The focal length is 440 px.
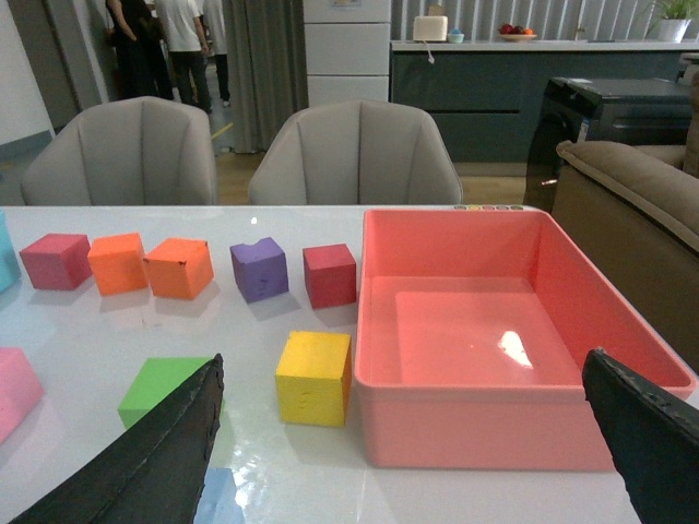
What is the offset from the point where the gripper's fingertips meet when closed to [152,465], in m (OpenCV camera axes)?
(-0.040, 0.010, -0.030)

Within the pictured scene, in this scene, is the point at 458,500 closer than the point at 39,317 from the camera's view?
Yes

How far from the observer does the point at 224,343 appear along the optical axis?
0.519 metres

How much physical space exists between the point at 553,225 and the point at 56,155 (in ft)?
3.585

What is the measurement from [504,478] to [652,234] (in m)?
1.080

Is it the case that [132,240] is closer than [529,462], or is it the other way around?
[529,462]

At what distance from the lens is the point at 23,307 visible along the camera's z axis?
0.582 metres

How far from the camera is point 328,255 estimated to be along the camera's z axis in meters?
0.568

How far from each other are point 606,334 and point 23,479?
544 mm

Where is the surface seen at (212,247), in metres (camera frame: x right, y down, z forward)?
(-0.228, -0.033, 0.723)

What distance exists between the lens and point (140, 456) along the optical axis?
70mm

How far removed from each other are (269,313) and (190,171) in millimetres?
595

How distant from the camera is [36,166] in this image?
1.015 m

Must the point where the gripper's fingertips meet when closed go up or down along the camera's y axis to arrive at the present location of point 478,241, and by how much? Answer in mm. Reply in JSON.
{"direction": "up", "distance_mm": 58}

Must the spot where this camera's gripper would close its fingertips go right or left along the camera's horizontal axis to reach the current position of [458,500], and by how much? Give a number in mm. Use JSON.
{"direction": "right", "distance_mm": 79}

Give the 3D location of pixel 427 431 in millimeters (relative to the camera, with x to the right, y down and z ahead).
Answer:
(61, 130, 343)

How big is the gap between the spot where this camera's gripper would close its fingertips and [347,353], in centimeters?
31.2

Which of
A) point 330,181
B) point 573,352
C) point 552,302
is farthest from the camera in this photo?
point 330,181

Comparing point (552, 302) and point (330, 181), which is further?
point (330, 181)

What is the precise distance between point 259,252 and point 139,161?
0.696 meters

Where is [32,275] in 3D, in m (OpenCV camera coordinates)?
(-0.445, 0.012, 0.604)

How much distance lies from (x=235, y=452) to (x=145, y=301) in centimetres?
29.3

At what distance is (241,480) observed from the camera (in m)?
0.366

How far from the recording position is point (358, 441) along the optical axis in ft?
1.307

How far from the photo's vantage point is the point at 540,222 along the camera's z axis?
1.905ft

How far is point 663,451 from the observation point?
76mm

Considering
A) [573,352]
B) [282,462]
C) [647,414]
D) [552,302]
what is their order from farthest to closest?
[552,302] → [573,352] → [282,462] → [647,414]
